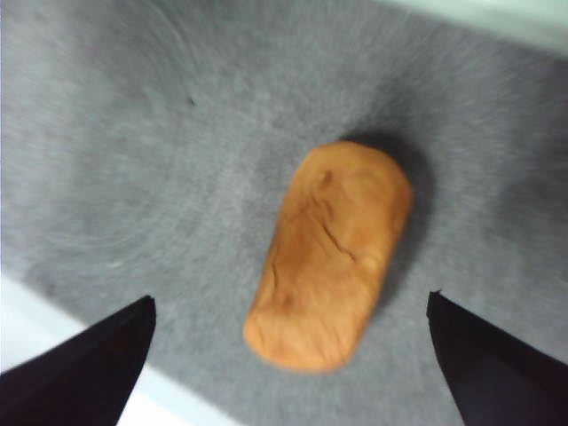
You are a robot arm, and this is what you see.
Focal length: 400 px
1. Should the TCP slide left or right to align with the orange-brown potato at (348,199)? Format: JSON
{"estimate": "right"}
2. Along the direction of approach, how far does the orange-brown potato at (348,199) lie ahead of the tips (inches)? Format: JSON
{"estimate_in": 1.1}
